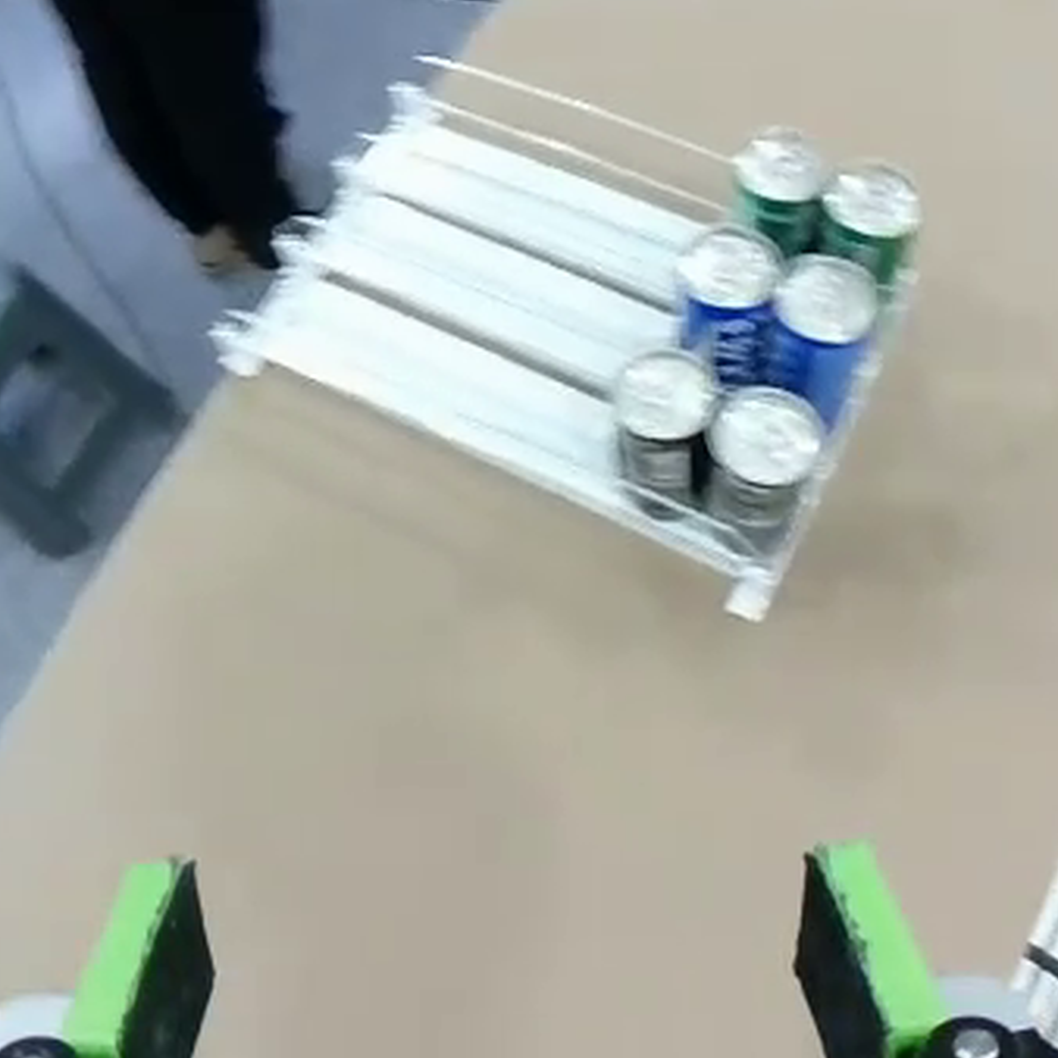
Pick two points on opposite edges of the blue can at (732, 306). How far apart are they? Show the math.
Actual size ≈ 4.5 cm
Opposite edges: (683, 306), (771, 306)
Size in the image = 771 − 683 = 88 px
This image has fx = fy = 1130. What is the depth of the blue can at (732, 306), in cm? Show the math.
Depth = focal length × actual size ÷ size in the image = 1130 × 4.5 ÷ 88 = 57.8 cm
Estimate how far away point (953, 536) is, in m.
0.634
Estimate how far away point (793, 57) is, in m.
0.778
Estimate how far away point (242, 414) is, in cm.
71.8
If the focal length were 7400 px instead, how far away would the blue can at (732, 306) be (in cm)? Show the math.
Depth = focal length × actual size ÷ size in the image = 7400 × 4.5 ÷ 88 = 378.4 cm
